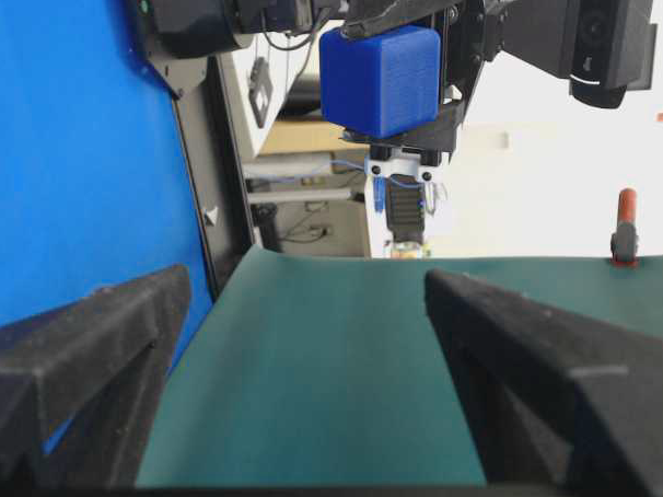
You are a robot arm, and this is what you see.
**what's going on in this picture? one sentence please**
a wrist camera looks over a green surface with dark gripper fingers at the bottom, while black robotic hardware and a blue block show at the top, with a cluttered room behind.

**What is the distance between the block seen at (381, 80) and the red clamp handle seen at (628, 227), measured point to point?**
Estimated: 0.75 m.

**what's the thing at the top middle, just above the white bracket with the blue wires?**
it's a blue block-shaped object held among black robotic parts.

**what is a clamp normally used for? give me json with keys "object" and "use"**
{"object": "clamp", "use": "holding things firmly in place"}

